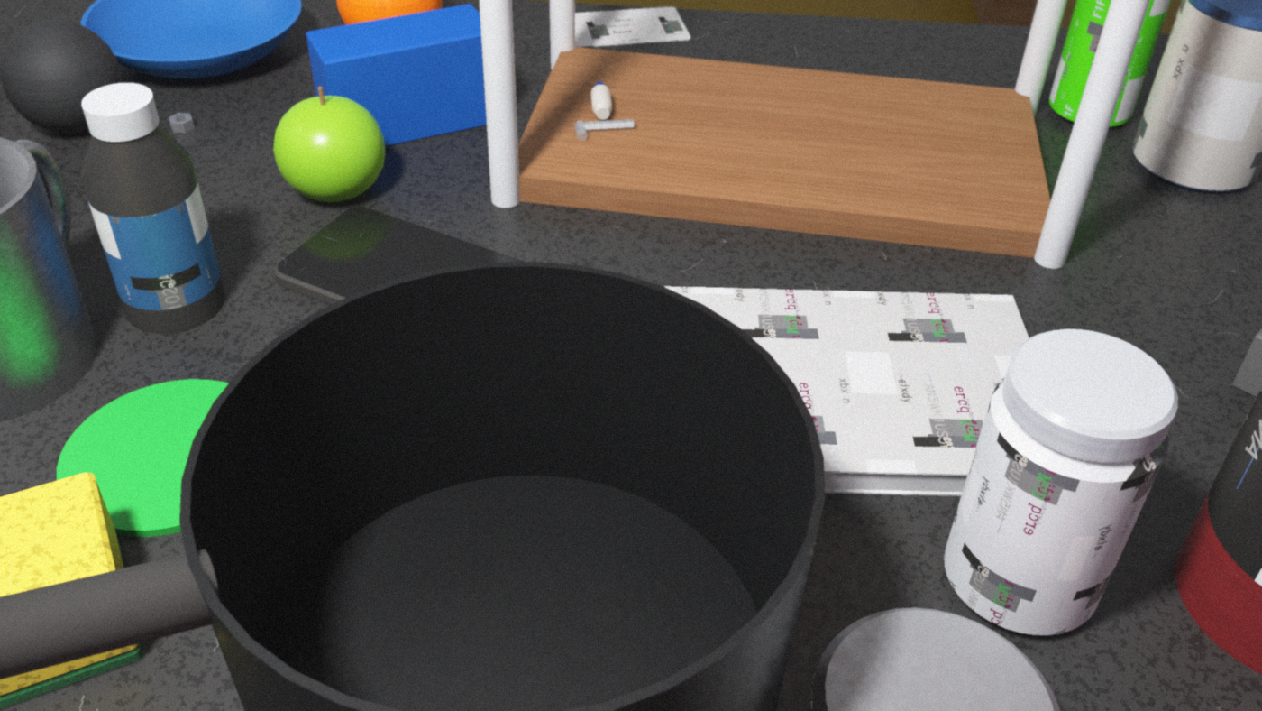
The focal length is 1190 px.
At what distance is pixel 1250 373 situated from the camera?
572mm

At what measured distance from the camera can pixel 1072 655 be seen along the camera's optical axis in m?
0.46

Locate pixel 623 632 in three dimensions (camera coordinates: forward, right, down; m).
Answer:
(0.458, -0.003, 0.107)

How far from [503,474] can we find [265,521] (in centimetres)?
11.6

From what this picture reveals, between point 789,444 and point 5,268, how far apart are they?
0.34m

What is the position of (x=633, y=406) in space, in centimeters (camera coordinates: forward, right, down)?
(48.2, 0.1, 2.1)

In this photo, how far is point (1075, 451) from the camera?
401 mm

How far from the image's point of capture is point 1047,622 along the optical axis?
454 mm

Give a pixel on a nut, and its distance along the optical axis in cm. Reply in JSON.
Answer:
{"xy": [181, 123], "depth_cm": 73.5}

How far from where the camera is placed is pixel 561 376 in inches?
19.02

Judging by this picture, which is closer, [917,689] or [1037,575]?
[917,689]

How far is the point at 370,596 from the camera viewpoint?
468mm

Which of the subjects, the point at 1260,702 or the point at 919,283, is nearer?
the point at 1260,702

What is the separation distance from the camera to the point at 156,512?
0.50 meters

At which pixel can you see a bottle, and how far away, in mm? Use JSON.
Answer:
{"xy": [149, 213], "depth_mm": 548}

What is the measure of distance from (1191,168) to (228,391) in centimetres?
57.3

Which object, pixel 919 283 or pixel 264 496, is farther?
pixel 919 283

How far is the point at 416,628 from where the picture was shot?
457mm

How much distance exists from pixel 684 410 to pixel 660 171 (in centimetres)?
25.5
